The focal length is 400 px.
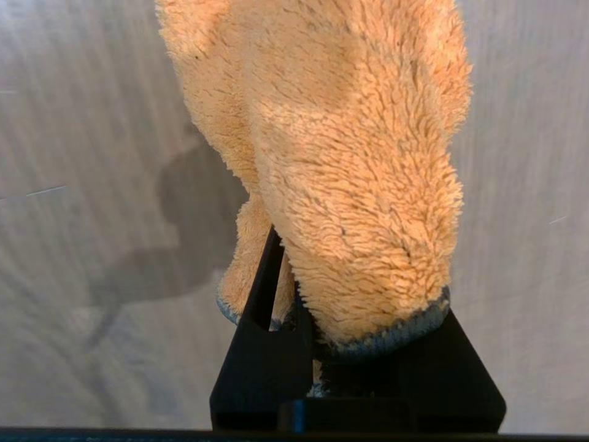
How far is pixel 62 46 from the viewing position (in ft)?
0.52

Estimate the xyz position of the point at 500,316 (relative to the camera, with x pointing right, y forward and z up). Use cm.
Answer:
(13.6, 25.7, -6.3)

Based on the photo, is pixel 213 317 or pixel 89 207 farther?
pixel 213 317

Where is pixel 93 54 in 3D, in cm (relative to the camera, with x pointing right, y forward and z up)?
(-8.1, 16.1, 6.7)

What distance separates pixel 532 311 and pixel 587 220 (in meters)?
0.07

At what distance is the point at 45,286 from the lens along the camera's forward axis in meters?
0.21

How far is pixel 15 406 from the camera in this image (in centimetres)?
24.5

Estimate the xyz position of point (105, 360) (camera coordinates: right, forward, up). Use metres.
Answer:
(-0.112, 0.235, -0.082)

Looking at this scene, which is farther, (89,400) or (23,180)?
(89,400)

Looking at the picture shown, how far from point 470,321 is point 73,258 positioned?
0.782 ft

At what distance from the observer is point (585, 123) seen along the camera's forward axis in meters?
0.20

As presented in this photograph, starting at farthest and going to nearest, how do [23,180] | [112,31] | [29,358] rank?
[29,358], [23,180], [112,31]

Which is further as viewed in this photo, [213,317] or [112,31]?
[213,317]

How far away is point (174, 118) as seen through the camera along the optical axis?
0.17 metres

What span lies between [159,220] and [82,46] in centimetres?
8.1

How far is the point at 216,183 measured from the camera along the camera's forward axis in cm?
19.1

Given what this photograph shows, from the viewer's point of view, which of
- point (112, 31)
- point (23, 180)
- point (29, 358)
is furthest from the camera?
point (29, 358)

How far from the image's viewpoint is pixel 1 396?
240 millimetres

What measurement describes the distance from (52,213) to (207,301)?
88 millimetres

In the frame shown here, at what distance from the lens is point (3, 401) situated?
0.24 metres

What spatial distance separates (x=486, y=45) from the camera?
17.6cm

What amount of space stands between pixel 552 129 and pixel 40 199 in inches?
10.03

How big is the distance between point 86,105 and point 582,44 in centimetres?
22.8
